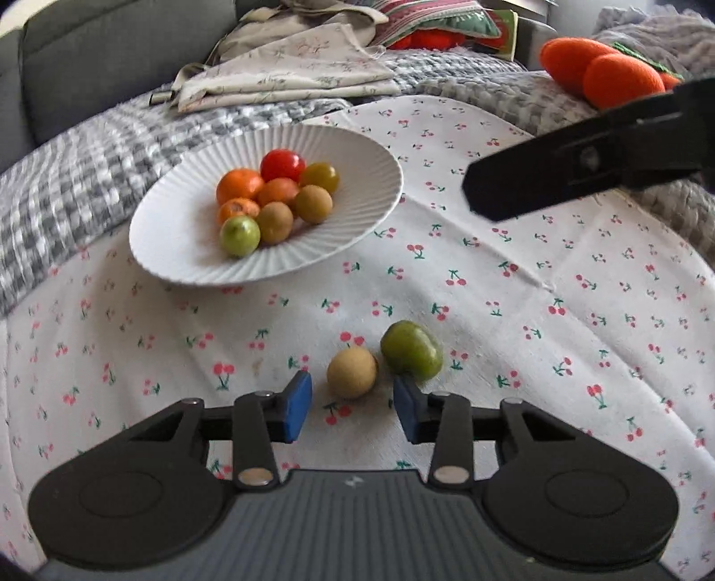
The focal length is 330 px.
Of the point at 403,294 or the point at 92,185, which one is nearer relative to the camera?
the point at 403,294

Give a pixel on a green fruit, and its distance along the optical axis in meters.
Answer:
(411, 351), 0.157 meters

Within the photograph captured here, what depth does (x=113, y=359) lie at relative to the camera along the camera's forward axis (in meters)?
0.185

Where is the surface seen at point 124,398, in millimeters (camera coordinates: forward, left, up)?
(168, 145, -62)

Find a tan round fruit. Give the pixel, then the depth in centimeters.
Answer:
(351,372), 15.9 centimeters

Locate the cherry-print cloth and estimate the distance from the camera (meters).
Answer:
[581,313], 0.196 meters

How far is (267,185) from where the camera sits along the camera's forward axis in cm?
24.3

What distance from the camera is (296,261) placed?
18.4cm

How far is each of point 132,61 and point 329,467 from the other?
2.822ft

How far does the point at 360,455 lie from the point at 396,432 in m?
0.021

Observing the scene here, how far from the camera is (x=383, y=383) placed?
0.576 feet

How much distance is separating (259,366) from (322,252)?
7.5 cm

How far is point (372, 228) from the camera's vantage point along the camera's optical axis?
0.629 ft

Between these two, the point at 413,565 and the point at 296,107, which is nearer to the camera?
the point at 413,565

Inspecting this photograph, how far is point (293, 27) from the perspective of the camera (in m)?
0.478

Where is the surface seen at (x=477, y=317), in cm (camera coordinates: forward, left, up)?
(19.8, -7.8, -1.1)

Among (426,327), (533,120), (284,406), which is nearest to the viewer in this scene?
(284,406)

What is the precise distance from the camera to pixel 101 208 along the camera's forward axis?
260 mm

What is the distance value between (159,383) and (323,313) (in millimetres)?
114

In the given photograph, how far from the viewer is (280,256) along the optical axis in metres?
0.205

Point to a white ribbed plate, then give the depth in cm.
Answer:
(187, 250), 21.6 cm
